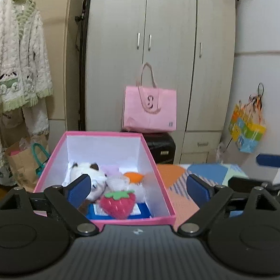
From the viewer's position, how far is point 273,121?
783 millimetres

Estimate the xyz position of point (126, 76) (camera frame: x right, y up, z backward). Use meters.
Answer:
(-0.081, 0.392, -1.048)

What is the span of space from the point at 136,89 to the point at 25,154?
2.582 feet

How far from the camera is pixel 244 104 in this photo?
974 mm

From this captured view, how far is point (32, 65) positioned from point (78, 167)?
2.913 feet

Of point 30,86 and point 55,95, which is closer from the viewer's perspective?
point 30,86

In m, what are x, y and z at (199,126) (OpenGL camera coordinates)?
(0.451, 0.106, -1.278)

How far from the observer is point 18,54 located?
68.8cm

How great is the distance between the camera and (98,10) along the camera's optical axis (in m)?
0.84

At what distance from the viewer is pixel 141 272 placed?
1.55 inches

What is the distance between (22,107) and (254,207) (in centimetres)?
112.1

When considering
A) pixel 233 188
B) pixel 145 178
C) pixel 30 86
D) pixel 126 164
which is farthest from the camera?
pixel 30 86

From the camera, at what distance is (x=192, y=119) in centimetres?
124.4

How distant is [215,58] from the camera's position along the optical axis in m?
1.08

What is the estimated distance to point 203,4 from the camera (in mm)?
901

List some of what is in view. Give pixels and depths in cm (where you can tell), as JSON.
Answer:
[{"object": "pink box", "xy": [160, 179], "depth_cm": 30.1}, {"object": "white plush dog", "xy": [92, 175]}, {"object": "wardrobe", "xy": [158, 60], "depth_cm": 103.7}, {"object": "strawberry plush", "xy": [119, 203], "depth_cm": 29.3}, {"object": "patterned mat", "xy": [180, 188], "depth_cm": 44.3}, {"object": "blue packet", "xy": [97, 210], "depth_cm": 30.3}]

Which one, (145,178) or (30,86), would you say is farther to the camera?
(30,86)

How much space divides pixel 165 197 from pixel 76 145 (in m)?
0.29
